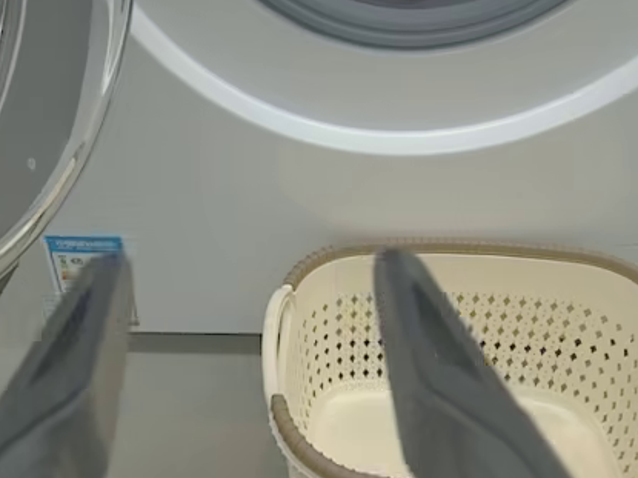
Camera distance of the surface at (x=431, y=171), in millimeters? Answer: The distance between the camera and the surface at (x=431, y=171) comes out to 531mm.
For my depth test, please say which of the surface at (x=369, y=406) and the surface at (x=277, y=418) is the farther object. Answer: As for the surface at (x=369, y=406) and the surface at (x=277, y=418), the farther away is the surface at (x=369, y=406).
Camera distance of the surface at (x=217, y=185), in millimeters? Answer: The camera is separated from the surface at (x=217, y=185) by 536mm.
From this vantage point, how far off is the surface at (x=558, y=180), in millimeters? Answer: The photo places the surface at (x=558, y=180) at a depth of 539mm.
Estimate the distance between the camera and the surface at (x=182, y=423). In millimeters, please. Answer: Along the camera's viewing axis, the surface at (x=182, y=423) is 597mm out.
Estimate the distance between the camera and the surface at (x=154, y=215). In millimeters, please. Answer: The scene depth at the surface at (x=154, y=215) is 554mm.
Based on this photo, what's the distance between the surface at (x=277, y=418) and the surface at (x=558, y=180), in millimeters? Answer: A string stretched from the surface at (x=277, y=418) to the surface at (x=558, y=180) would measure 260mm.
